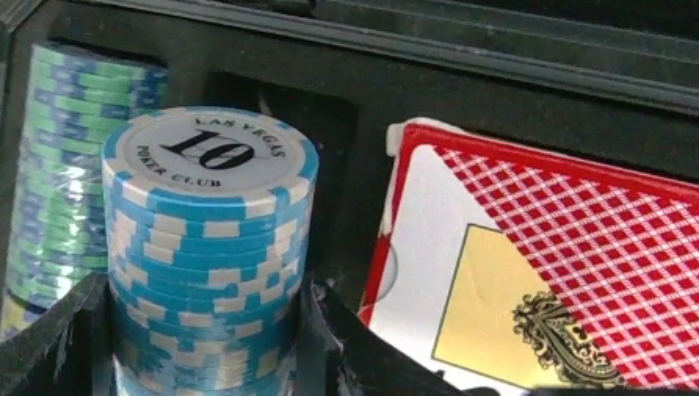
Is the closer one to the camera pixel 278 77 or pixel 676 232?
pixel 676 232

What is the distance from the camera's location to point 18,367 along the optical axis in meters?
0.09

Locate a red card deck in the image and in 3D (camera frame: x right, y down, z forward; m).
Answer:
(643, 268), at (0.055, 0.014, 0.140)

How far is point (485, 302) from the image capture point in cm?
14.8

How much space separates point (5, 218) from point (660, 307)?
0.16m

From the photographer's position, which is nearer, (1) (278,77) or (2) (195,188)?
(2) (195,188)

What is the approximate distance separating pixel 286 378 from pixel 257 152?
0.05 meters

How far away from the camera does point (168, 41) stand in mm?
168

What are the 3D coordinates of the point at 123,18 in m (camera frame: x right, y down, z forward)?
(-0.059, -0.047, 0.172)

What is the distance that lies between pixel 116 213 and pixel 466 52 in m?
0.08

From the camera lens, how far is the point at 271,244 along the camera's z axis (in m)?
0.12

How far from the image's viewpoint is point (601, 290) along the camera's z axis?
0.14m

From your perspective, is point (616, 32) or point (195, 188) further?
point (616, 32)

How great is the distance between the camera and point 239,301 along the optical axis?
12.2 cm

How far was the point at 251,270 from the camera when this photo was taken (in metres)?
0.12

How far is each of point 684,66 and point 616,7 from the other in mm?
17

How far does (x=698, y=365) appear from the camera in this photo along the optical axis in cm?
14.0

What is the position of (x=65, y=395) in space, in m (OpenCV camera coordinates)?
(-0.044, 0.031, 0.100)
